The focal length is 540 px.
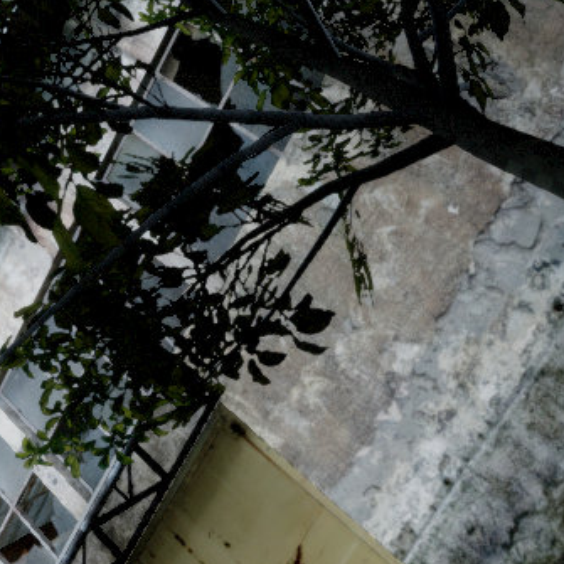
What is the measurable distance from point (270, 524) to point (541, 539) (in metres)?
3.36

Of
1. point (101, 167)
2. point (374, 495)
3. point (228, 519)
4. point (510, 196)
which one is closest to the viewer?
point (510, 196)

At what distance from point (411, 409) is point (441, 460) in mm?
649

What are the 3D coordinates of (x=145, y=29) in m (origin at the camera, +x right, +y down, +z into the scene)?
(-0.97, -1.86, 3.95)

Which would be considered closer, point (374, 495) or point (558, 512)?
point (558, 512)

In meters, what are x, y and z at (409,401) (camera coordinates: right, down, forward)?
(1.56, 1.40, 6.43)

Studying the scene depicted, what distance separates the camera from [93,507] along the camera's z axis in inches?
269

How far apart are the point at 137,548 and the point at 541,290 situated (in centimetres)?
671

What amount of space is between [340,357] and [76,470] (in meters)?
3.01

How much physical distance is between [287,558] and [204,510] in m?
1.32

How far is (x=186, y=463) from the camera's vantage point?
8.06m

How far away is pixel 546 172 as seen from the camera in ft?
8.45

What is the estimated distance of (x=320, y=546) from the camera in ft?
23.3

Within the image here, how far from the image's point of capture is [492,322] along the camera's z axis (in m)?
5.88

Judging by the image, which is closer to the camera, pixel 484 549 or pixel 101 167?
pixel 484 549

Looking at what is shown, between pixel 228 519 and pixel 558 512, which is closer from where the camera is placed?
pixel 558 512

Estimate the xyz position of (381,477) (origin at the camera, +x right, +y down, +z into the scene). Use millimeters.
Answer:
(1250, 2319, 6681)

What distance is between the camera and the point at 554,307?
5538mm

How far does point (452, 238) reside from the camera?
19.8 ft

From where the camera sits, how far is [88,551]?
9.06 m

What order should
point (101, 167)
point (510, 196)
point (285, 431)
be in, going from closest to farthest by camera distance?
point (510, 196), point (285, 431), point (101, 167)

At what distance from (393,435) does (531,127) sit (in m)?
3.95

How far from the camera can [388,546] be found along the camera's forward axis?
670 cm
